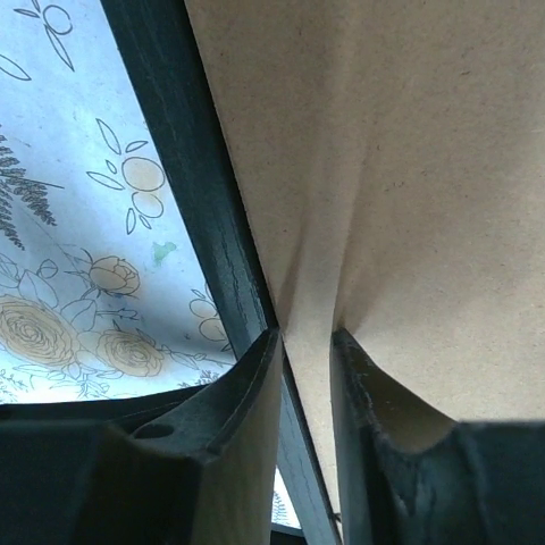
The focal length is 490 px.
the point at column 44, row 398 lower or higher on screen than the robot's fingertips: lower
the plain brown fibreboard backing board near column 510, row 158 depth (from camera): 4 inches
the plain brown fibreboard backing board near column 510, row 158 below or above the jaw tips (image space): above
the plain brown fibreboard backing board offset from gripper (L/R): 2 inches right
